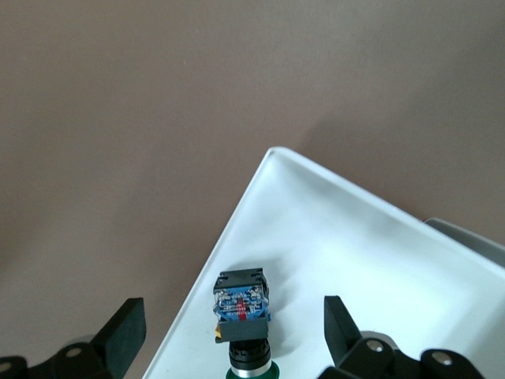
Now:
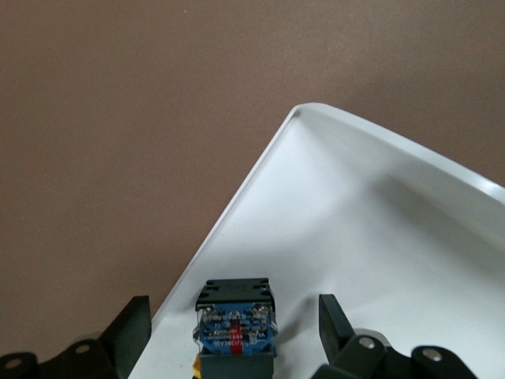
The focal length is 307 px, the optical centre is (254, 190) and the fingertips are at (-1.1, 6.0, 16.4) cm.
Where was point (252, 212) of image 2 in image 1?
[247, 223]
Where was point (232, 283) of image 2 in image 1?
[237, 273]
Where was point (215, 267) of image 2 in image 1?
[225, 262]
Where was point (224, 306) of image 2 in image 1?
[231, 289]
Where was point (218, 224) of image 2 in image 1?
[224, 233]
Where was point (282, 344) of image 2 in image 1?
[275, 313]
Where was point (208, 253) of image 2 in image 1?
[220, 252]
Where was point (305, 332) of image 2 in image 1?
[291, 303]
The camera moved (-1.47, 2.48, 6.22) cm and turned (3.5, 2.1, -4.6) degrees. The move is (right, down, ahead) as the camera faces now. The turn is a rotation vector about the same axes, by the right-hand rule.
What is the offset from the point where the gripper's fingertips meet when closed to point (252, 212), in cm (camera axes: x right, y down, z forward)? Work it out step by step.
Match in image 1: (247, 223)
Lens distortion: small
With the camera's turn undone = (247, 223) rotated by (-3.5, -2.1, 4.6) degrees = (232, 241)
Disparity in y = 241 - 212 = 29 px
Pixels from centre = 241 - 190 = 51 px
Depth = (focal length * move down - pixels from centre * move ahead) / disparity = (307 * 2.48 - 51 * 6.22) / 29 = (761.36 - 317.22) / 29 = 444.14 / 29 = 15.3 cm
Right of the camera = (x - centre x) * depth / focal length = (252 - 254) * 15.3 / 307 = -0.1 cm
Down from the camera = (y - centre y) * depth / focal length = (212 - 190) * 15.3 / 307 = 1.1 cm
From the fingertips = (right, down, depth) - fingertips = (-0.1, 1.1, 15.3) - (-1.1, 6.0, 16.4) = (1.0, -4.9, -1.1) cm
Would closing now pinch that exact spot? no
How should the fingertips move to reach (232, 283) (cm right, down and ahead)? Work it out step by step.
Match in image 1: (237, 273)
Lens distortion: small
With the camera's turn undone = (237, 273) rotated by (-3.5, -2.1, 4.6) degrees = (218, 292)
Disparity in x = 218 - 232 = -14 px
Pixels from centre = 218 - 254 = -36 px
Depth = (focal length * move right - pixels from centre * move ahead) / disparity = (307 * (-1.47) - (-36) * 6.22) / (-14) = (-451.29 - (-223.92)) / (-14) = -227.37 / (-14) = 16.2 cm
Right of the camera = (x - centre x) * depth / focal length = (232 - 254) * 16.2 / 307 = -1.2 cm
Down from the camera = (y - centre y) * depth / focal length = (283 - 190) * 16.2 / 307 = 4.9 cm
From the fingertips = (right, down, depth) - fingertips = (-1.2, 4.9, 16.2) - (-1.1, 6.0, 16.4) = (-0.1, -1.1, -0.2) cm
Would closing now pinch that exact spot? maybe
